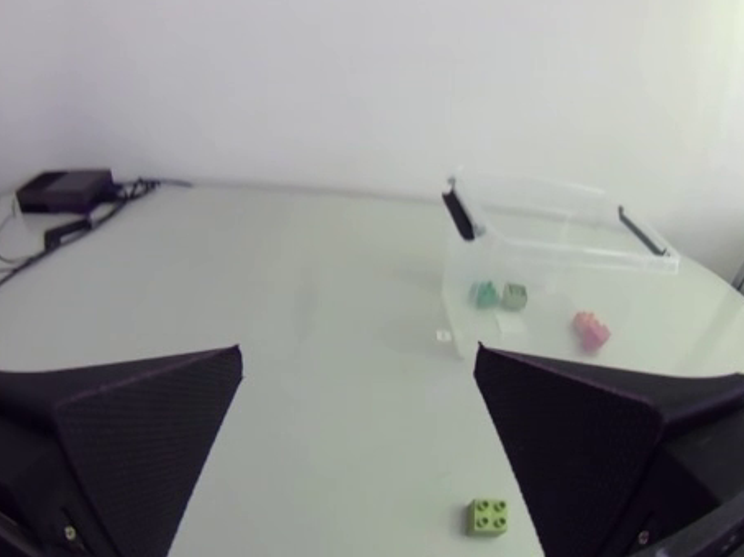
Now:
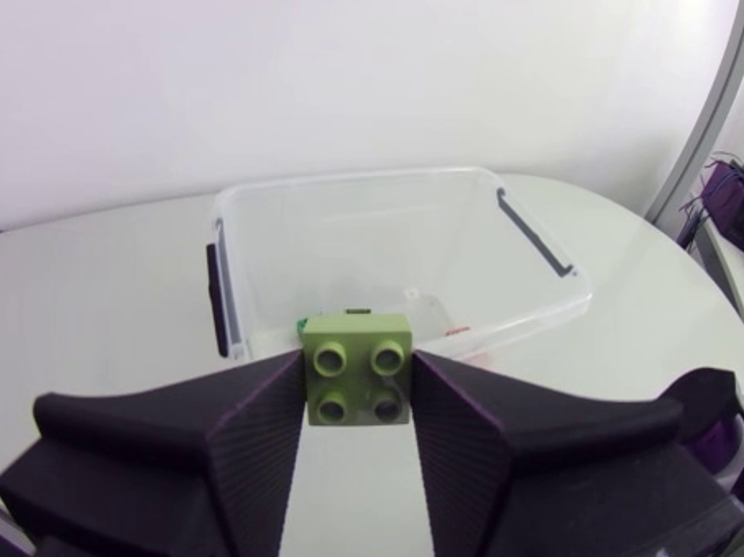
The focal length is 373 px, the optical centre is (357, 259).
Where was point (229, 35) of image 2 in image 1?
[433, 80]
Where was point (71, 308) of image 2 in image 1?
[275, 246]
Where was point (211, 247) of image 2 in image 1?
[447, 194]
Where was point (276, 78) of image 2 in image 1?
[461, 120]
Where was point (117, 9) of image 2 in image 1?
[353, 38]
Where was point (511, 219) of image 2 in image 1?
[626, 226]
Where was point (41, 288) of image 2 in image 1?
[243, 229]
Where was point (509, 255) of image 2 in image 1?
[625, 250]
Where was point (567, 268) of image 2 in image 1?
[662, 251]
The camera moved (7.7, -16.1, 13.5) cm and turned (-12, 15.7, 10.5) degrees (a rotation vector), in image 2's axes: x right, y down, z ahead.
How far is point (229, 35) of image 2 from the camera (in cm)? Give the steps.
Same point in image 1: (433, 80)
Lens distortion: too large to triangulate
Depth: about 41.7 cm
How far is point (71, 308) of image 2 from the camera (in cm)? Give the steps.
Same point in image 1: (275, 246)
Lens distortion: too large to triangulate
Depth: about 37.6 cm
